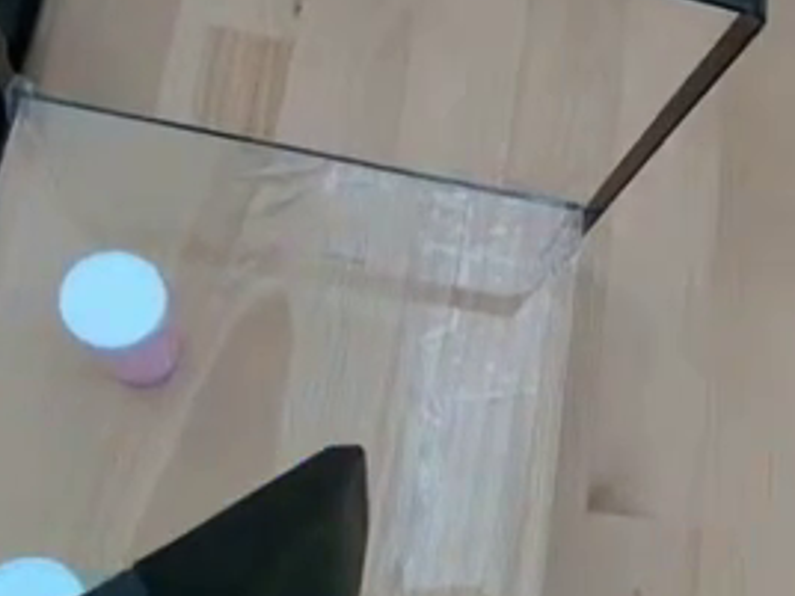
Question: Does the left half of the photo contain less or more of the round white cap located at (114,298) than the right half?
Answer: more

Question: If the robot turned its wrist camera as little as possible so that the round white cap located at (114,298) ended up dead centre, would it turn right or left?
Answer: left

